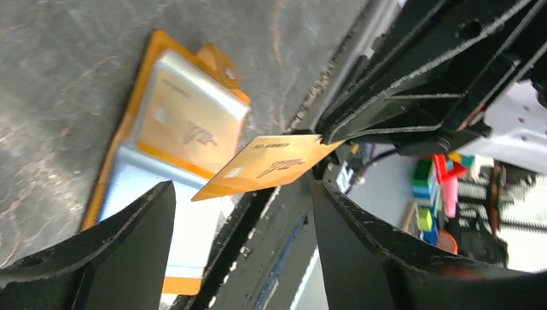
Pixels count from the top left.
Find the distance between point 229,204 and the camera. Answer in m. around 0.306 meters
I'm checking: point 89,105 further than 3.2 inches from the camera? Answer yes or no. yes
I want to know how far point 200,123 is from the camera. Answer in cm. around 25.2 centimeters
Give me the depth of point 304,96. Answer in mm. around 394 millimeters
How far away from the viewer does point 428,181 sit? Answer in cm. around 77.3 centimeters
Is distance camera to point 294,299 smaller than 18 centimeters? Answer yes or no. no
